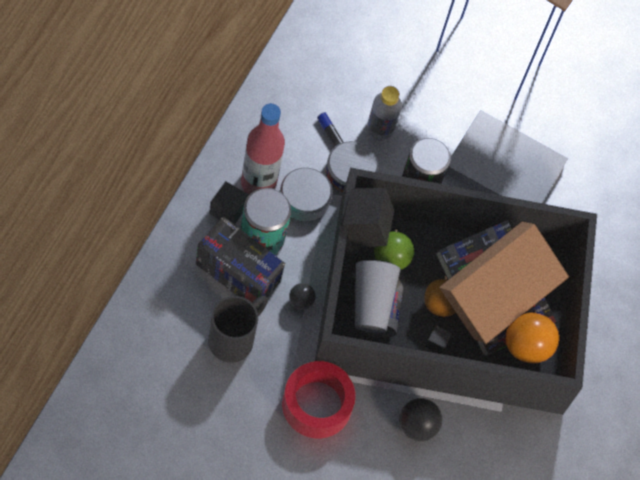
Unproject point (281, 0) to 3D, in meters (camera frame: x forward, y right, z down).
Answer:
(3.702, -0.084, -0.525)

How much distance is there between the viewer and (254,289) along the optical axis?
103.02 inches

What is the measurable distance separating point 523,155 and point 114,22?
3.839 ft

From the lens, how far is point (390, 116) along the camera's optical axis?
276.6 cm

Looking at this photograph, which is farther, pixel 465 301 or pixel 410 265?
pixel 410 265

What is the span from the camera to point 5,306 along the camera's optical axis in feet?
10.895

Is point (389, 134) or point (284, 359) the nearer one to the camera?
point (284, 359)

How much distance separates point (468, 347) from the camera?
2685 mm

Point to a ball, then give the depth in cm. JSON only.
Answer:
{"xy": [302, 296], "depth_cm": 264.9}

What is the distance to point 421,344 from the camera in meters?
2.678

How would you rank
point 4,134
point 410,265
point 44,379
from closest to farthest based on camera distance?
point 410,265 → point 44,379 → point 4,134

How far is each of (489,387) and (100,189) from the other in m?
1.157

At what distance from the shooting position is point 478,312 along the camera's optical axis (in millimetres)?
2566

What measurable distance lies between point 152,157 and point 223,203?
0.831m

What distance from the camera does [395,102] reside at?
2747 millimetres

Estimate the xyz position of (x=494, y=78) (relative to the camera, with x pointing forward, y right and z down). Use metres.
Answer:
(2.913, 0.301, -0.278)

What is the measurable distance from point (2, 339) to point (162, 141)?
543mm

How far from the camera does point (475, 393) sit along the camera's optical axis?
8.637 feet
